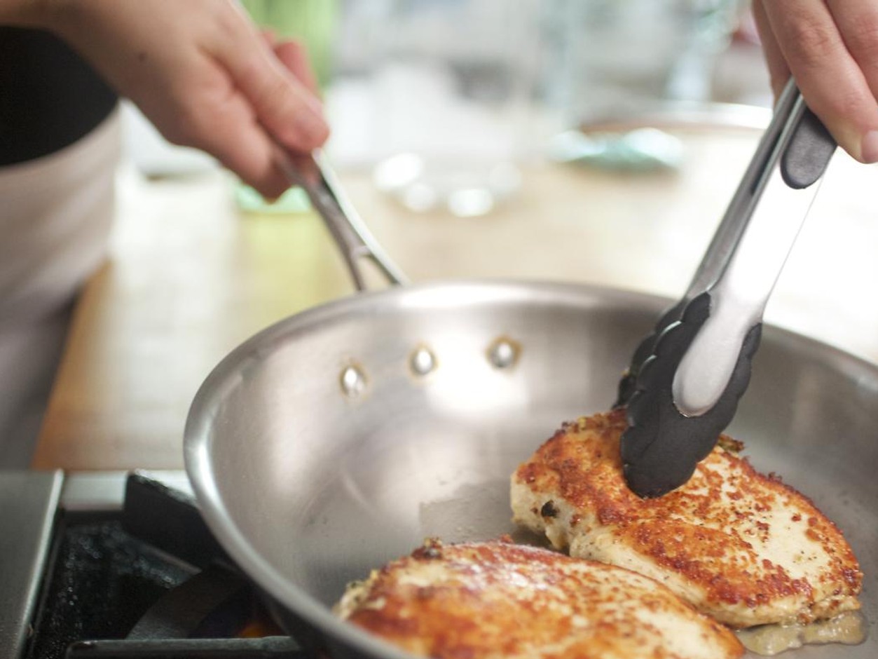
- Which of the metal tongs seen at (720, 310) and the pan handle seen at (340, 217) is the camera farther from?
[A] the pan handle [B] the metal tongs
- A
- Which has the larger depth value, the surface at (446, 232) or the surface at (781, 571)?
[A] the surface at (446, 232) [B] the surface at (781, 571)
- A
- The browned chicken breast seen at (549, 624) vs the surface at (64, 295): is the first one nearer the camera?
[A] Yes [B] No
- A
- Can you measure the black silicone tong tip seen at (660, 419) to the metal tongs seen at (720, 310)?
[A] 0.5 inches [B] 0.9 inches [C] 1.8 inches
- C
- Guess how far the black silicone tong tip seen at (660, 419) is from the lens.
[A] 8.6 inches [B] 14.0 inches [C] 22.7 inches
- C
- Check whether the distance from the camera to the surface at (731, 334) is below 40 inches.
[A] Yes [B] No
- A
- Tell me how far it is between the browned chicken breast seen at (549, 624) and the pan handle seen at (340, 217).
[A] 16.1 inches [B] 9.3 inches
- B
